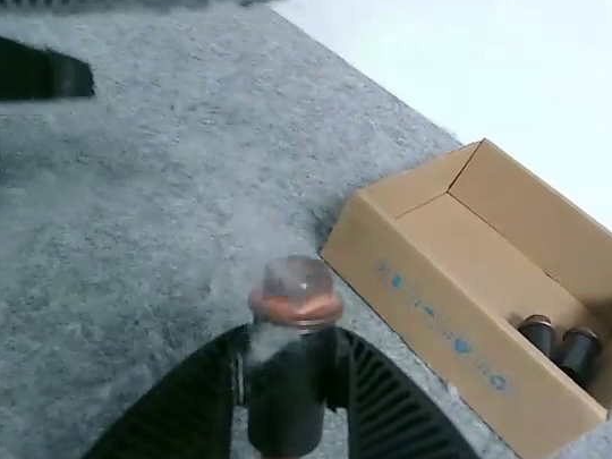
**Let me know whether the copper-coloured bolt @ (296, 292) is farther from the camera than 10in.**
No

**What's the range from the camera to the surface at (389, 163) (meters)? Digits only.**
0.392

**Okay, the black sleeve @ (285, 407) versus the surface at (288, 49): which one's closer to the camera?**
black sleeve @ (285, 407)

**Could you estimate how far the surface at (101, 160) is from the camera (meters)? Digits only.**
0.288

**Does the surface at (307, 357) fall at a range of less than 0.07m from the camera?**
No

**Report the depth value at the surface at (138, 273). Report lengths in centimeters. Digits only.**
24.0

